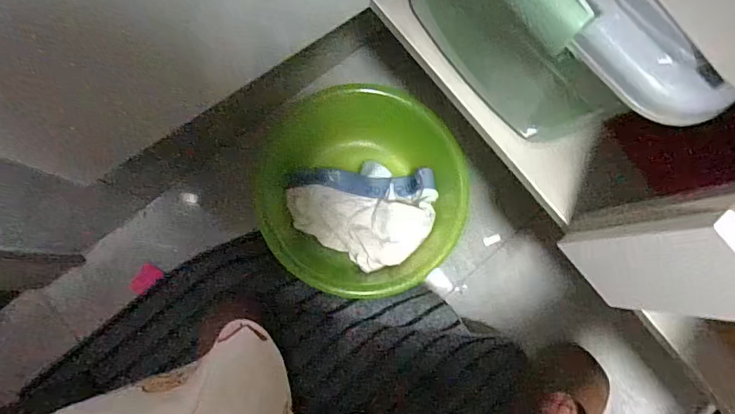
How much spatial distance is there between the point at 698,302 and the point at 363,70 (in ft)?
1.804

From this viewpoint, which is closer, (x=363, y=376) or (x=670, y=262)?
(x=670, y=262)

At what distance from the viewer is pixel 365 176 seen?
66.7 centimetres

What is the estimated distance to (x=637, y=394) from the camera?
2.364ft

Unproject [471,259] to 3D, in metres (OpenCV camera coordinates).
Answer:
(0.162, 0.082, 0.728)

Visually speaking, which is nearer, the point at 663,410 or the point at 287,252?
the point at 287,252

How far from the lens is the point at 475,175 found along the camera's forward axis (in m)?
0.742

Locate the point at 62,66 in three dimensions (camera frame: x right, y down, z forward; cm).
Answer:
(-29.4, -13.5, 44.9)

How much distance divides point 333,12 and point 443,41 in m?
0.318

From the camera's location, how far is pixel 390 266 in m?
0.674

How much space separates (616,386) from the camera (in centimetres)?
71.3

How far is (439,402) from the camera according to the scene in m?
0.682

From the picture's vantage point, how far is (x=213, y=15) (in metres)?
0.636

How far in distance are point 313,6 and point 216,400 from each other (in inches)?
24.31

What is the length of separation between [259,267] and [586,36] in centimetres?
53.0

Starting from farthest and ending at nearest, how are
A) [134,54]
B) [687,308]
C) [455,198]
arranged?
[455,198] > [134,54] > [687,308]

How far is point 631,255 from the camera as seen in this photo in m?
0.436

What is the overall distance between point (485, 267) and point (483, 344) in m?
0.116

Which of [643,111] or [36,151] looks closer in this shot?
[643,111]

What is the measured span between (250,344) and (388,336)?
44.4 centimetres

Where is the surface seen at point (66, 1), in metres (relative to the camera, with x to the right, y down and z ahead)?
(-0.305, -0.208, 0.473)

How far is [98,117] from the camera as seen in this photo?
476 millimetres

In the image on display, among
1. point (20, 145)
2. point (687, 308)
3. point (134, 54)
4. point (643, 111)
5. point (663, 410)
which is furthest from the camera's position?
point (663, 410)
